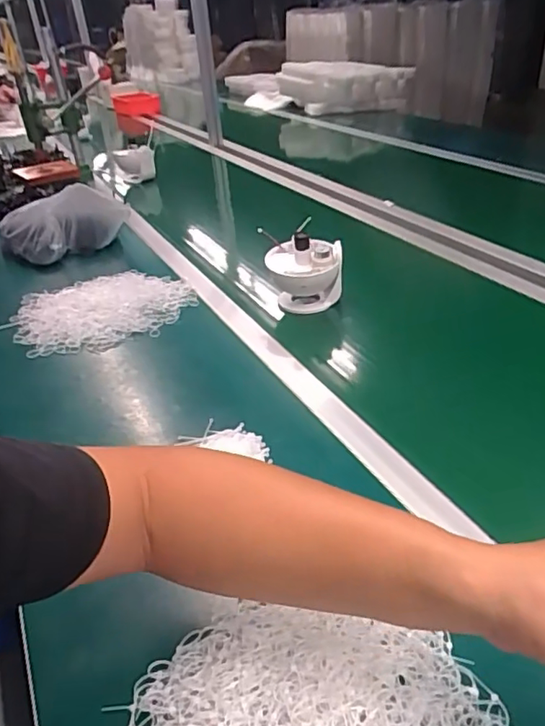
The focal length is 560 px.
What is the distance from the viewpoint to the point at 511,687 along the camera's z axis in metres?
0.379

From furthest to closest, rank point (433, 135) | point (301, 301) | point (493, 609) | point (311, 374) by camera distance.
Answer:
point (433, 135) → point (301, 301) → point (311, 374) → point (493, 609)

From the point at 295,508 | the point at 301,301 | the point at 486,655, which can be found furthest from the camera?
the point at 301,301

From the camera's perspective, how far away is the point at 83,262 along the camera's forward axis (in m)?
1.198

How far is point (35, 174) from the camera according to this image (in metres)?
1.669

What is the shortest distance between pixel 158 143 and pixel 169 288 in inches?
65.99

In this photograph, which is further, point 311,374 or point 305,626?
point 311,374

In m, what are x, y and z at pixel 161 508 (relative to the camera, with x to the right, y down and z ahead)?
(-0.071, 0.095, 0.359)

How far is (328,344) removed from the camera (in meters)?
0.839

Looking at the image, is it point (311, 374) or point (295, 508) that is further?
point (311, 374)

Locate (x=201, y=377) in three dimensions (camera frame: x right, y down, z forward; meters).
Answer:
(-0.095, 0.022, 0.760)

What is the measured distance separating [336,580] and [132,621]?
0.747ft

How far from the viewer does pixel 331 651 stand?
36.9cm

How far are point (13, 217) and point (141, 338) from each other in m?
0.585

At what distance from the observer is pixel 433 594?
0.280 meters

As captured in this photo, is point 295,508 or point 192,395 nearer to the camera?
point 295,508

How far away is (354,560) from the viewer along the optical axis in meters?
0.302

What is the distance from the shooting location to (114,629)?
17.65 inches

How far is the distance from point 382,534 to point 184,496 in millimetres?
130

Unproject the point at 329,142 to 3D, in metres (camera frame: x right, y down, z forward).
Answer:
(0.252, -0.969, 2.554)

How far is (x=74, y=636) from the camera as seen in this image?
44.1 centimetres

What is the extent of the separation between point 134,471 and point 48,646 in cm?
18.9

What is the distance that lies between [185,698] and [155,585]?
128 millimetres
